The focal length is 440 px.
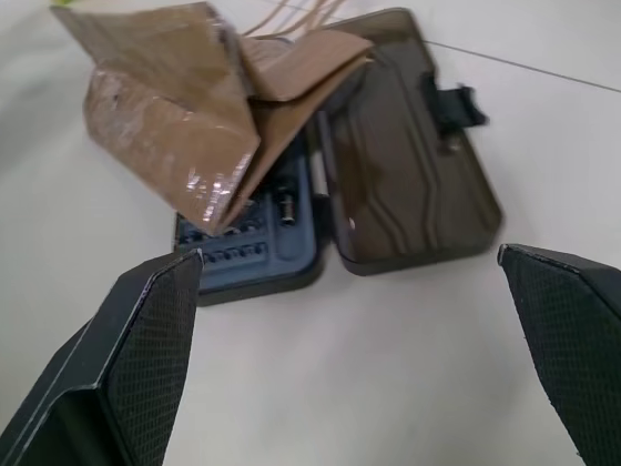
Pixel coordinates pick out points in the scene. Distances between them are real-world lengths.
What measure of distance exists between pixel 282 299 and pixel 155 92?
0.480 feet

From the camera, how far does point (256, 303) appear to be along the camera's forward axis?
0.221m

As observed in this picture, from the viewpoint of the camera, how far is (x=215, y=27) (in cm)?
19.7

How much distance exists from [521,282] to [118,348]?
8.1 cm

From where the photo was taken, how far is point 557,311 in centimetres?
8.2

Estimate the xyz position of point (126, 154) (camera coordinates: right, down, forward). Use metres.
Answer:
(-0.115, -0.049, 0.269)

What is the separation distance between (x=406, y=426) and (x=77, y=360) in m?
0.141

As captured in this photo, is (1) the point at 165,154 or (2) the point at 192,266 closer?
(2) the point at 192,266

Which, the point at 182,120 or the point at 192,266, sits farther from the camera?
the point at 182,120

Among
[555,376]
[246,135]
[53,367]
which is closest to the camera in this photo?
[53,367]

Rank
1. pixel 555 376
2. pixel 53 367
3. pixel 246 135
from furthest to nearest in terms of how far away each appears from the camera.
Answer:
pixel 246 135 > pixel 555 376 > pixel 53 367

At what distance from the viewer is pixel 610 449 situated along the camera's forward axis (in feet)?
0.225

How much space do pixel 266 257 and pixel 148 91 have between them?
134 mm

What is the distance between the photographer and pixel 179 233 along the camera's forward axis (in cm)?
24.3

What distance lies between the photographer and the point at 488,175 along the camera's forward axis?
242mm

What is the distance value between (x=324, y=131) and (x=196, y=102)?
80 mm

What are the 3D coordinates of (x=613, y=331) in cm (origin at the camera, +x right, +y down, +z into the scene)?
(4.5, 1.5, 6.7)

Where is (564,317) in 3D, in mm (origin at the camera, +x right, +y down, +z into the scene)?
(45, 15, 80)

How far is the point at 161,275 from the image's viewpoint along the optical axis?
0.076m

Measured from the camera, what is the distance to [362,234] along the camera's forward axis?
224 mm

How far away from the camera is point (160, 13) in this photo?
0.217 metres

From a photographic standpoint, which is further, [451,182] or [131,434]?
[451,182]
